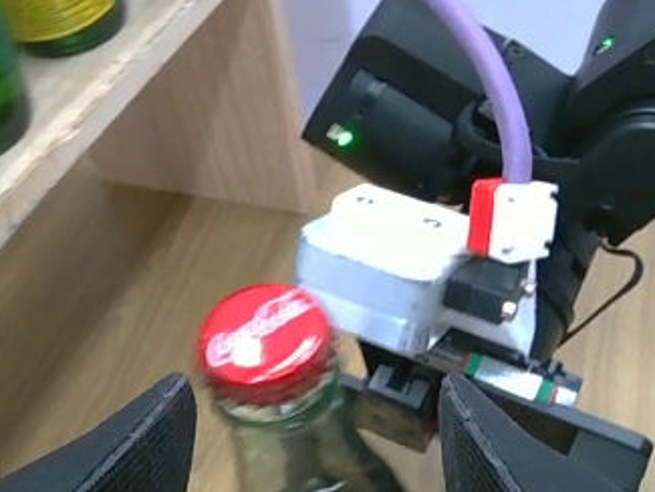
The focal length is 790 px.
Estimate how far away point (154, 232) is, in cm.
61.3
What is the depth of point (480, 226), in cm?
19.7
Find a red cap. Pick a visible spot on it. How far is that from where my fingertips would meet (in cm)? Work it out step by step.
Where the fingertips would meet: at (312, 393), depth ≈ 14.9 cm
Red cap: at (267, 335), depth ≈ 14.9 cm
Forward = object depth − fingertip depth = 14.9 − 14.9 = 0.0 cm
Right of the fingertips ≈ -0.9 cm
Down from the fingertips ≈ -1.1 cm
Distance = √(forward² + right² + down²) = √(0.0² + (-0.9)² + (-1.1)²) = 1.4 cm
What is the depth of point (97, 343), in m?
0.542
